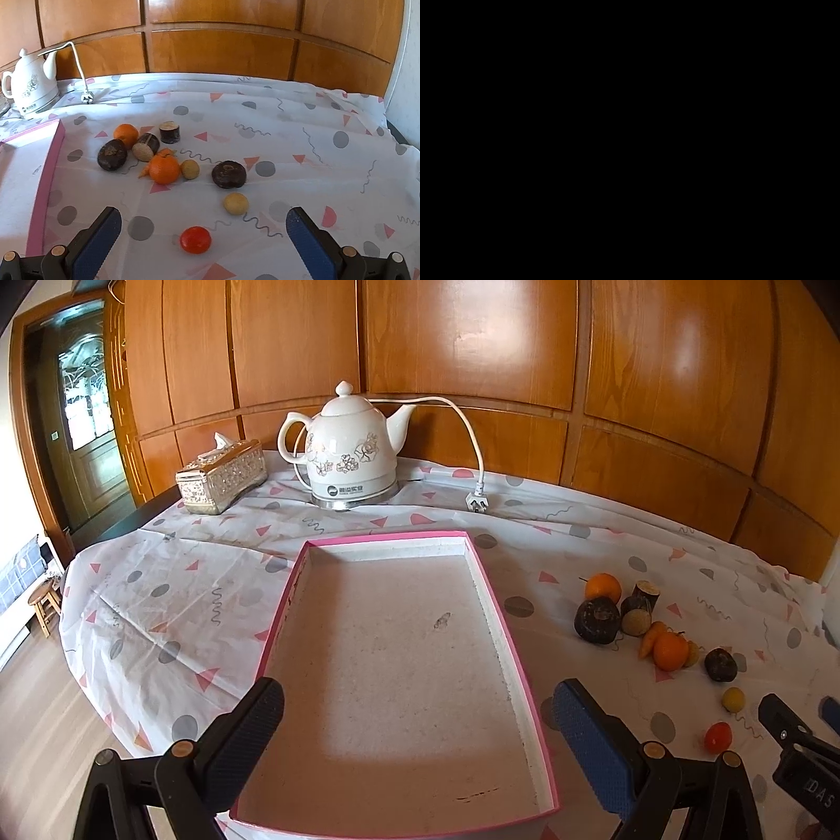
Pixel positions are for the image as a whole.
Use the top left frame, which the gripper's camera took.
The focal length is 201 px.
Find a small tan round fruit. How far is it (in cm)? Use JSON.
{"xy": [189, 168], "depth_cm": 25.5}
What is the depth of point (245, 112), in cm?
38.3
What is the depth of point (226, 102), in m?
0.391
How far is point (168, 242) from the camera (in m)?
0.192
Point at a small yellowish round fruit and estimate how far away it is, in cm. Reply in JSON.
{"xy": [235, 203], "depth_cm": 21.6}
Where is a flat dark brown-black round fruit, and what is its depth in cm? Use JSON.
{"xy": [229, 174], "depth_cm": 24.5}
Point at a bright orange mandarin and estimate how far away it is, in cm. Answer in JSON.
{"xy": [164, 170], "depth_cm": 24.2}
